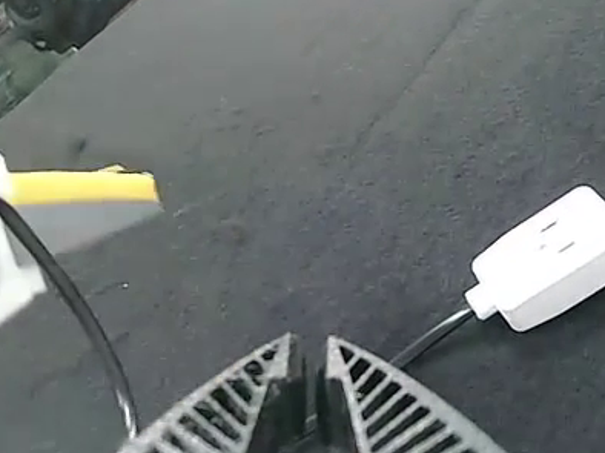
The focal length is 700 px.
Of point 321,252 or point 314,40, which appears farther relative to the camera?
point 314,40

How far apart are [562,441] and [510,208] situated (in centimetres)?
9.5

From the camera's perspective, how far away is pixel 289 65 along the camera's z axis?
41.4 cm

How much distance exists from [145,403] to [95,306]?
78mm

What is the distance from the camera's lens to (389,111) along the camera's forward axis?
0.338 m

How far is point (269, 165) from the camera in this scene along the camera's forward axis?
1.172ft

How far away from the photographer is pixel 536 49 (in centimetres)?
31.5

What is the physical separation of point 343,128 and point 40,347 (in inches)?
7.22

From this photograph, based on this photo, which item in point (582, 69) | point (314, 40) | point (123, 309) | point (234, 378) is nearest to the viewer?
point (234, 378)

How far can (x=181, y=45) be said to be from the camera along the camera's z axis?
0.507 m

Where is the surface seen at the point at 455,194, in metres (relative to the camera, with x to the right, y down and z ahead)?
(0.062, -0.013, 0.281)

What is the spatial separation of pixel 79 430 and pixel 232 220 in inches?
4.56

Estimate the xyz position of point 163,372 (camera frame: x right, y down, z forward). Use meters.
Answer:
(-0.058, 0.061, 0.296)

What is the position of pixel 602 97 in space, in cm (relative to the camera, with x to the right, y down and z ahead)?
(12.1, -5.2, 27.7)

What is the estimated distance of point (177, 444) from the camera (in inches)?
3.81

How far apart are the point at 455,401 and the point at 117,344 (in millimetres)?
167

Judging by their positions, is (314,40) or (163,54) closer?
(314,40)

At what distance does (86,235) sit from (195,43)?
30.8cm

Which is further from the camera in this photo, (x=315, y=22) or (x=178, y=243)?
(x=315, y=22)

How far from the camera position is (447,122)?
1.025ft

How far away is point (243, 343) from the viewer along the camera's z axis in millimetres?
284

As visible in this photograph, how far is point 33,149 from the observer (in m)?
0.509

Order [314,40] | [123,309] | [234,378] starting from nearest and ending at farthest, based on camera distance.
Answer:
[234,378] → [123,309] → [314,40]
